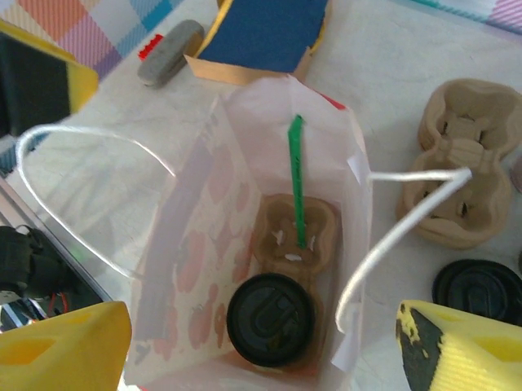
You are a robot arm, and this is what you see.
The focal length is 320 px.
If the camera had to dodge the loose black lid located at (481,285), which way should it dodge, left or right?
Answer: Left.
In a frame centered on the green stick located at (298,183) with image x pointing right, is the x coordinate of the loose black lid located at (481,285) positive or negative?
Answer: Positive.
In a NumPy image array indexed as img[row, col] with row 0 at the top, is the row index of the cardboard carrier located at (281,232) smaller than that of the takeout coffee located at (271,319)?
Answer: Yes.
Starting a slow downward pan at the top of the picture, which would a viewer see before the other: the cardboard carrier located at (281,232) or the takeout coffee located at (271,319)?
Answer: The cardboard carrier.
